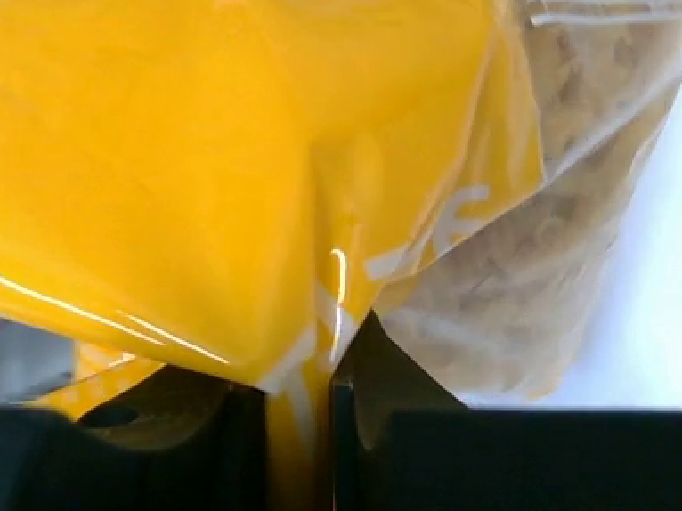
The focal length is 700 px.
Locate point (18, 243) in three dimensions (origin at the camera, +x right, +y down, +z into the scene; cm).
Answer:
(-4.4, -0.2, 9.5)

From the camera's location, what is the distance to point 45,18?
0.396 feet

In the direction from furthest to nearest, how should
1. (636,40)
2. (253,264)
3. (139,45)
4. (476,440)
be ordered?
1. (636,40)
2. (139,45)
3. (253,264)
4. (476,440)

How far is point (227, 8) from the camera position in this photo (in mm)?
123

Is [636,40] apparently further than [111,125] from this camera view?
Yes

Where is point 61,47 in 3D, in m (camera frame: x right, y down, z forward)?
(-0.048, -0.036, 0.117)

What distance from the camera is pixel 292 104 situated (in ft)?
0.360

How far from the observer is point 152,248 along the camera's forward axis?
97 mm

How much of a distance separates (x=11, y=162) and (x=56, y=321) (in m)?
0.027

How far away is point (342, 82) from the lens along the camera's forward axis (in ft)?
0.380

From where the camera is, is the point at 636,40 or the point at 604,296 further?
the point at 604,296

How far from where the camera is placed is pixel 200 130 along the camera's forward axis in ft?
0.353

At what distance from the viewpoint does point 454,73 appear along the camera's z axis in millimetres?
129

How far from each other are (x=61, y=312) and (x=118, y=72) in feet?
0.145

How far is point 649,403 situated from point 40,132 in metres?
0.312

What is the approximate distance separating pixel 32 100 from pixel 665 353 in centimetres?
30.5

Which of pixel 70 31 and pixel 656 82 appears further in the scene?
pixel 656 82

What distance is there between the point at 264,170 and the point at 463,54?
5.3cm

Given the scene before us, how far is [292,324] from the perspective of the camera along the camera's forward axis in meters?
0.094

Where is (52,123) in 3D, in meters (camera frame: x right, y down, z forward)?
(-0.045, -0.021, 0.108)

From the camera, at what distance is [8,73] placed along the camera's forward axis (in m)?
0.113

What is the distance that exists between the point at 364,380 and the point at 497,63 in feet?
0.263

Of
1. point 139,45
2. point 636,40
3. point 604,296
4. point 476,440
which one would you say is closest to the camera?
point 476,440
